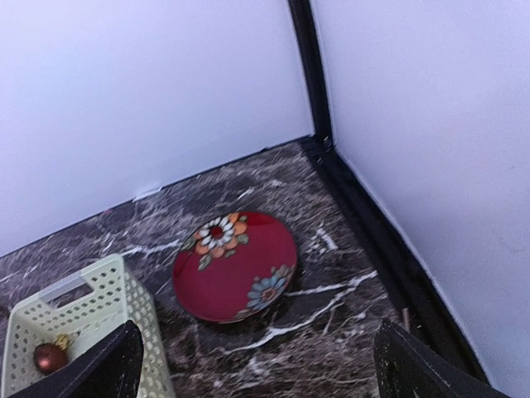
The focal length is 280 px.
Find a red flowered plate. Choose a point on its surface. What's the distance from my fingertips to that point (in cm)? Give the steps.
Where the fingertips would meet: pixel (258, 343), depth ≈ 9.4 cm
Red flowered plate: pixel (233, 265), depth ≈ 33.7 cm
Ahead = object depth − fingertip depth = 33.7 − 9.4 = 24.3 cm
Right of the fingertips ≈ -2.9 cm
Down from the fingertips ≈ 2.8 cm
Distance = √(ahead² + right² + down²) = √(24.3² + (-2.9)² + 2.8²) = 24.6 cm
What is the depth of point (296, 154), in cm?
47.6
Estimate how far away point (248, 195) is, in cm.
43.4
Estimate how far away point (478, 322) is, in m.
0.203
